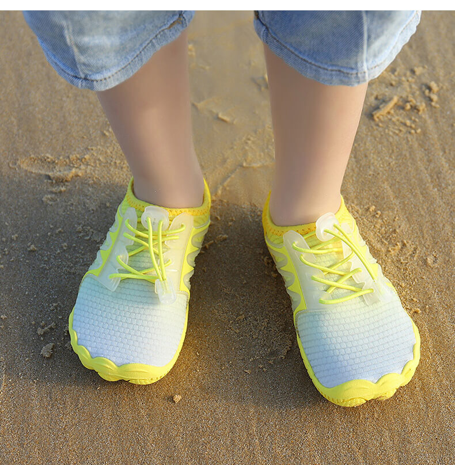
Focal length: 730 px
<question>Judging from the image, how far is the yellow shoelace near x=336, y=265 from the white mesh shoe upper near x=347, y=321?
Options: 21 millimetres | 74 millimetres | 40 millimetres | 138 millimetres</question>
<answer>40 millimetres</answer>
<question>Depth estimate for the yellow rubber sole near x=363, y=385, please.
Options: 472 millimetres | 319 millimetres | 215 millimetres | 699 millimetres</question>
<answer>472 millimetres</answer>
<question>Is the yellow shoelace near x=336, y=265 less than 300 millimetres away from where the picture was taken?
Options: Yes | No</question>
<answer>No</answer>
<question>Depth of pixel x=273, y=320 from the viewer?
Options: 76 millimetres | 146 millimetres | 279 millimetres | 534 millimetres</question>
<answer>534 millimetres</answer>
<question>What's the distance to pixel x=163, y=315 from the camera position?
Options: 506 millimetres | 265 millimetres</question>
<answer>506 millimetres</answer>
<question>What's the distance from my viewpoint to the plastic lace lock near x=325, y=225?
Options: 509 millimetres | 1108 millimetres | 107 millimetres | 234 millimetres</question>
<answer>509 millimetres</answer>
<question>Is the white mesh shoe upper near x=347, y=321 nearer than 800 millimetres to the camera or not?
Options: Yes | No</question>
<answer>Yes</answer>
